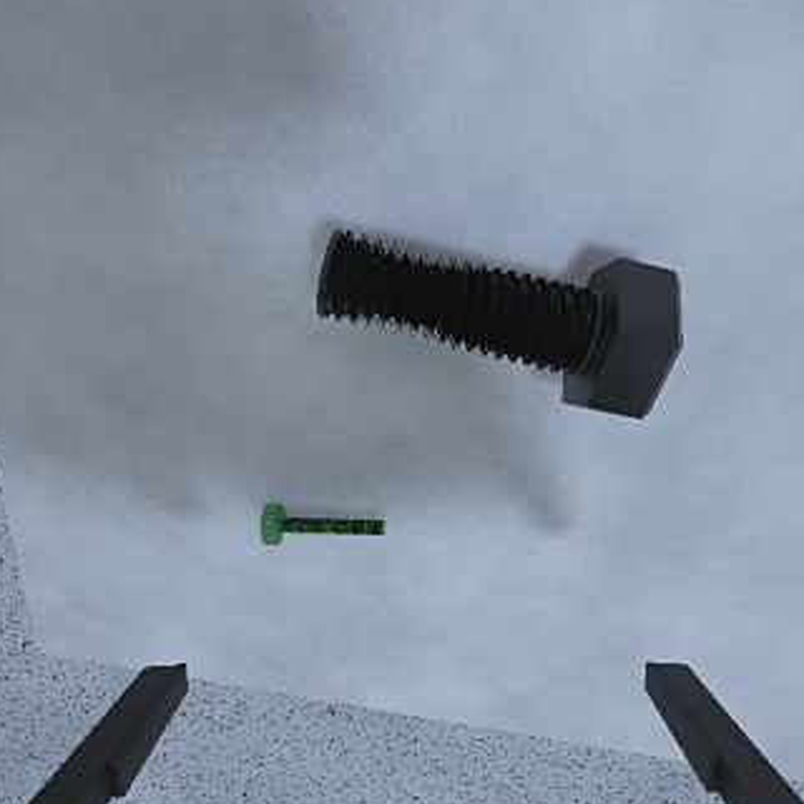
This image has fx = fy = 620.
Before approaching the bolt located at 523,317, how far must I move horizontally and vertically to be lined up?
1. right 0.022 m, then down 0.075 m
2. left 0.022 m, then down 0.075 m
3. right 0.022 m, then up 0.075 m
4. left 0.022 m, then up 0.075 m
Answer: 3
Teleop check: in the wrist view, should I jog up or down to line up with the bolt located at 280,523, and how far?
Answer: Up 0.015 m.
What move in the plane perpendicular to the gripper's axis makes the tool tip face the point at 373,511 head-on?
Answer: Left 0.013 m, then up 0.017 m.
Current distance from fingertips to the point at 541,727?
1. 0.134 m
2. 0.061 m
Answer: 1
